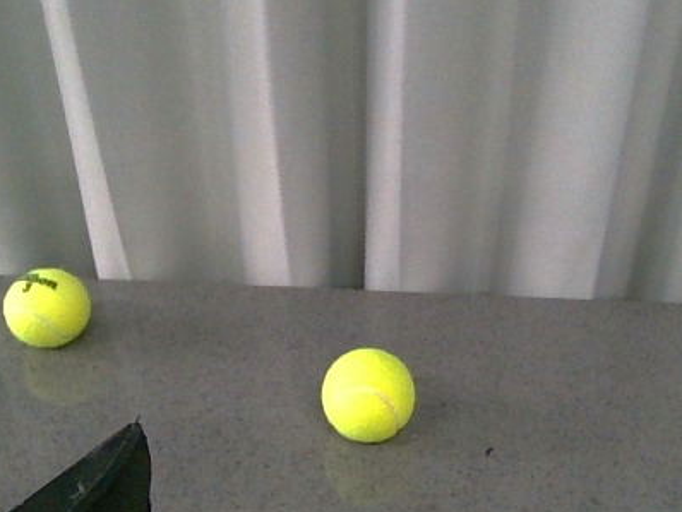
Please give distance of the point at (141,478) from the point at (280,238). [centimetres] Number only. 58.6
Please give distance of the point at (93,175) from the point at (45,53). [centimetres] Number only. 11.4
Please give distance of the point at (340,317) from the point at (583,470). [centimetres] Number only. 27.0
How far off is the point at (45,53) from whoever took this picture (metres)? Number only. 0.633
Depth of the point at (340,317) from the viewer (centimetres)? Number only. 65.3
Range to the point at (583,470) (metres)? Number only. 0.466
